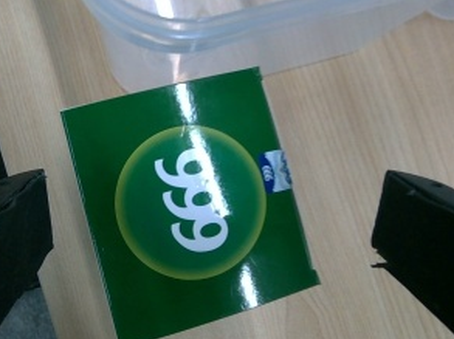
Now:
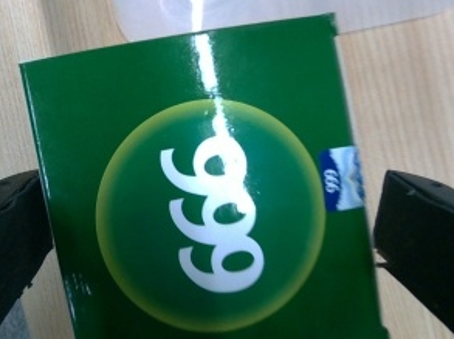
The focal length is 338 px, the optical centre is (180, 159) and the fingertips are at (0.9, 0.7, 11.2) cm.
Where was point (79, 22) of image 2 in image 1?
[82, 75]
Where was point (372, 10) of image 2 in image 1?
[305, 52]
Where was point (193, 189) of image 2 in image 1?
[177, 184]
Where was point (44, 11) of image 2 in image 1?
[54, 68]
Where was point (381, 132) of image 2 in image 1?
[322, 142]
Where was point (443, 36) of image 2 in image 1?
[360, 67]
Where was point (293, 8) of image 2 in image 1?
[246, 57]
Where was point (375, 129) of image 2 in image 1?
[317, 140]
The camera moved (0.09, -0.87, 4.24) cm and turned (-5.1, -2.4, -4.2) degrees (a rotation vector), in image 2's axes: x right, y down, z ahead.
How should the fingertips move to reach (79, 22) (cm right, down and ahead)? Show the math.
Same point in image 1: (82, 75)
Lens distortion: small
Without the rotation = (82, 75) rotated by (5.1, 2.4, 4.2) degrees = (102, 37)
Shift in x = 102 - 79 = 23 px
Pixels from centre = 102 - 180 = -78 px
Depth = (focal length · move right - pixels from centre · move ahead) / shift = (338 · 0.09 - (-78) · 4.24) / 23 = (30.42 - (-330.72)) / 23 = 361.14 / 23 = 15.7 cm
Right of the camera = (x - centre x) · depth / focal length = (79 - 180) · 15.7 / 338 = -4.7 cm
Down from the camera = (y - centre y) · depth / focal length = (22 - 159) · 15.7 / 338 = -6.4 cm
From the fingertips = (right, down, depth) - fingertips = (-4.7, -6.4, 15.7) - (0.9, 0.7, 11.2) = (-5.6, -7.1, 4.5) cm
Between the fingers? no
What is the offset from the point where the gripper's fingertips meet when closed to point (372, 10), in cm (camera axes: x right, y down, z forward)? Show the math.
Same point in image 1: (305, 52)
Lens distortion: small
Without the rotation = (305, 52) rotated by (5.1, 2.4, 4.2) degrees = (335, 26)
Shift in x = 335 - 372 = -37 px
Pixels from centre = 335 - 180 = 155 px
Depth = (focal length · move right - pixels from centre · move ahead) / shift = (338 · 0.09 - 155 · 4.24) / (-37) = (30.42 - 657.2) / (-37) = -626.78 / (-37) = 16.9 cm
Right of the camera = (x - centre x) · depth / focal length = (372 - 180) · 16.9 / 338 = 9.6 cm
Down from the camera = (y - centre y) · depth / focal length = (10 - 159) · 16.9 / 338 = -7.4 cm
From the fingertips = (right, down, depth) - fingertips = (9.6, -7.4, 16.9) - (0.9, 0.7, 11.2) = (8.7, -8.1, 5.7) cm
Between the fingers? no
